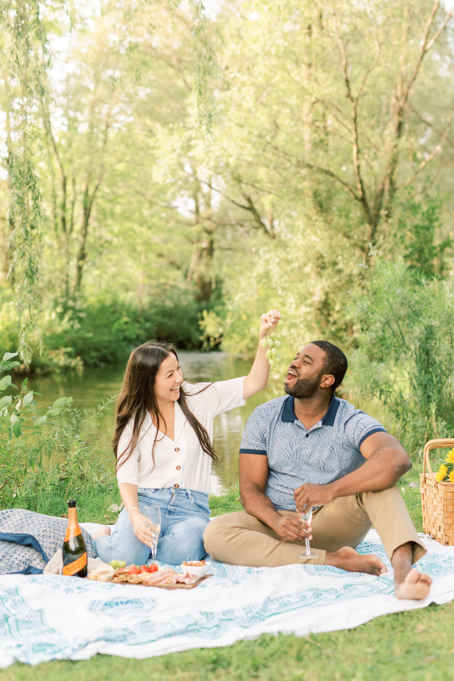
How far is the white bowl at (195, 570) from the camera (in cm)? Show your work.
Endpoints: (180, 567), (210, 566)
True span ≈ 14.2 cm
Span in pixels = √((210 − 180)² + (567 − 566)²) = 30 px
Focal length ≈ 590 px
Depth = focal length × true span / span in pixels = 590 × 14.2 / 30 = 279.3 cm
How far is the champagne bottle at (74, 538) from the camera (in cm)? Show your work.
Endpoints: (74, 500), (74, 574)
True span ≈ 36.0 cm
Span in pixels = 574 − 500 = 74 px
Depth = focal length × true span / span in pixels = 590 × 36.0 / 74 = 287.0 cm
